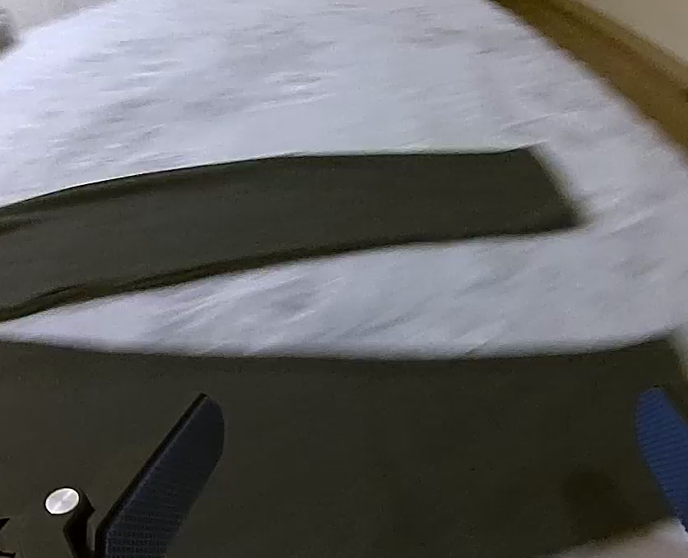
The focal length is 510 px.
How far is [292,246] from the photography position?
0.362 metres

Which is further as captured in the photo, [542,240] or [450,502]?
[542,240]

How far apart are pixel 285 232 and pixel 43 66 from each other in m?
0.896

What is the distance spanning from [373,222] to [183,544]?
9.99 inches

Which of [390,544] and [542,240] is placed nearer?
[390,544]

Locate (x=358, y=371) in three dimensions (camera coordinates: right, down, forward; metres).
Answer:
(0.007, 0.051, 0.280)

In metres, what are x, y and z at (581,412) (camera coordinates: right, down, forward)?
(0.122, 0.072, 0.241)

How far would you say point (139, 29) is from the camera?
94.1cm

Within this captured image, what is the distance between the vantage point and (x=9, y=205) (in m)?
0.450

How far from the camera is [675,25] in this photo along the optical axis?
1.464 m

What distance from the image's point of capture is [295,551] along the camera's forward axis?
20.9cm

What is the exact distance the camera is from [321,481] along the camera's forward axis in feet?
0.769

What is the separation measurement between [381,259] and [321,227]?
0.057m

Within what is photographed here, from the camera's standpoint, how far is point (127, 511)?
73mm

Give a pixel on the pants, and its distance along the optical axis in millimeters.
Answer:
(345, 449), 246 millimeters

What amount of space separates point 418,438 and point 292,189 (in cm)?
24.2

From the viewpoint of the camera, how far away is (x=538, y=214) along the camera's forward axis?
36.4cm

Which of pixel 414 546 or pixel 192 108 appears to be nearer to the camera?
pixel 414 546
